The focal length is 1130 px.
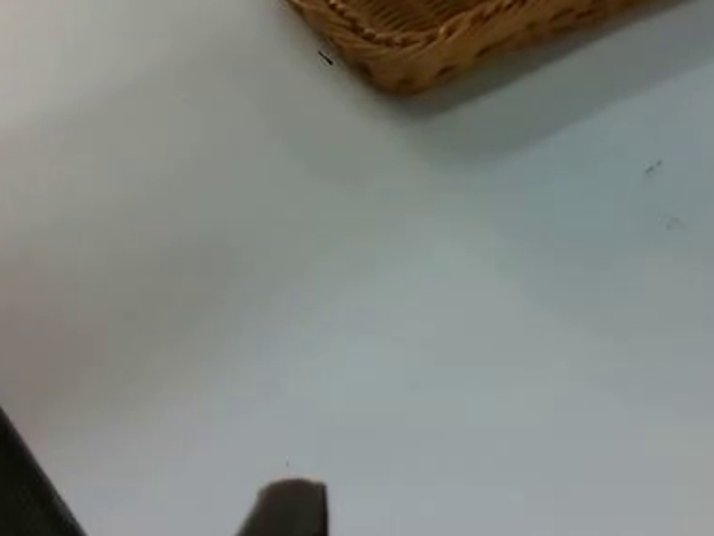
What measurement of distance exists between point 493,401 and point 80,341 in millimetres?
178

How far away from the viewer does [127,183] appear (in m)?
0.553

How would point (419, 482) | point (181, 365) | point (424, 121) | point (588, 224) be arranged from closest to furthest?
point (419, 482) < point (181, 365) < point (588, 224) < point (424, 121)

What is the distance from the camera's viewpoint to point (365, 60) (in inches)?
21.46

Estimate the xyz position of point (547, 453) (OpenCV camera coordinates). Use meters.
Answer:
(0.075, 0.073, 0.445)

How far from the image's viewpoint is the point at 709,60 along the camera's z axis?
60.0 cm

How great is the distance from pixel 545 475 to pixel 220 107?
26.4 centimetres

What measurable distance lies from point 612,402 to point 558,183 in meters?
0.127

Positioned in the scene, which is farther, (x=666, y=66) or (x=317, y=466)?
(x=666, y=66)

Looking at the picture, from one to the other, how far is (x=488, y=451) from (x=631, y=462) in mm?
55

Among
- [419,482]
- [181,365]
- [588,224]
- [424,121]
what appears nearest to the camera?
[419,482]

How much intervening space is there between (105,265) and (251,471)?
13.2 cm

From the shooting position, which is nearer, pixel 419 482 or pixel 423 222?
pixel 419 482

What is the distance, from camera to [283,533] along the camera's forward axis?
3.99 inches

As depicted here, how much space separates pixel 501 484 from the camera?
0.437m

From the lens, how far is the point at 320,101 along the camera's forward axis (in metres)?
0.588

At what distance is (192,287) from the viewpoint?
50.8 cm

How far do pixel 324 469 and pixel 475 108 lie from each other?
8.82 inches

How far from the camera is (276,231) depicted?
1.733ft

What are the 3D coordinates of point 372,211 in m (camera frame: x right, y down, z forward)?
(0.007, -0.027, 0.535)

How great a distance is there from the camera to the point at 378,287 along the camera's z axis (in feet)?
1.654

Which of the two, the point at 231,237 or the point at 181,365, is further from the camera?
the point at 231,237

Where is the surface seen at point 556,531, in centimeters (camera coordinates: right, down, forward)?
(7.4, 9.8, 42.3)
